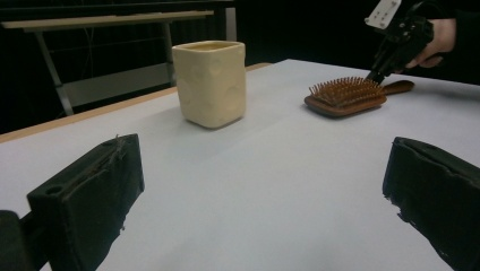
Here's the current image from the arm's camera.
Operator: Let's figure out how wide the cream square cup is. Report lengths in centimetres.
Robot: roughly 9.7 centimetres
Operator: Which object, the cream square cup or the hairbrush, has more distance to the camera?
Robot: The hairbrush, by depth.
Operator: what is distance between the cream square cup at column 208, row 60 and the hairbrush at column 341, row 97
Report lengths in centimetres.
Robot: Somewhere around 20.1 centimetres.
